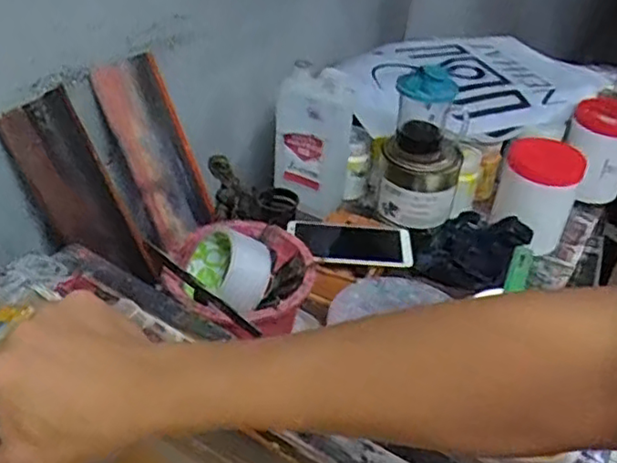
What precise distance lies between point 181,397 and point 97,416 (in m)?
0.046

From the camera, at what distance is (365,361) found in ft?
1.017

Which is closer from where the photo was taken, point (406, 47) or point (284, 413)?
point (284, 413)

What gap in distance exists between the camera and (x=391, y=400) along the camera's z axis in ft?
1.005

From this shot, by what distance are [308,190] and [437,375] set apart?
26.65 inches

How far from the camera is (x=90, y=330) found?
14.26 inches

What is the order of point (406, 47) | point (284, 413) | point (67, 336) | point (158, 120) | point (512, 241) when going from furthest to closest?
point (406, 47) > point (512, 241) > point (158, 120) > point (67, 336) > point (284, 413)

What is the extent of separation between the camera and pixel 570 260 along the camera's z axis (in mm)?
915

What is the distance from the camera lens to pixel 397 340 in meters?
0.306

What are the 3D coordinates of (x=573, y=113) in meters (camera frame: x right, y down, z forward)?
(0.413, -0.184, 1.005)

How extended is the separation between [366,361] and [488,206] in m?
0.868

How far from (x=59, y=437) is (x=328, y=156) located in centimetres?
64.5

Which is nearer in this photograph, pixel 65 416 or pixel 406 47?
pixel 65 416

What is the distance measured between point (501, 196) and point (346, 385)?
2.815ft

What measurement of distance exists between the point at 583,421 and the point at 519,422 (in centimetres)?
2.6

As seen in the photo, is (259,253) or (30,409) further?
(259,253)

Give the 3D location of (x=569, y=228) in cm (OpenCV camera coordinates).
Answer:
(39.5, -0.5, 97.9)

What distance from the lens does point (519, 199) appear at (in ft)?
3.572

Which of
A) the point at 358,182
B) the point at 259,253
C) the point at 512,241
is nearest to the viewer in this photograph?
the point at 259,253

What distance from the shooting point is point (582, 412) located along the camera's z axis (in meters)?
0.277

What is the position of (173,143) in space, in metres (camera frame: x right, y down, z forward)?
(-0.164, -0.107, 0.786)

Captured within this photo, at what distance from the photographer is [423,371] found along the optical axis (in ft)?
0.984

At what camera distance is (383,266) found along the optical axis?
31.40 inches
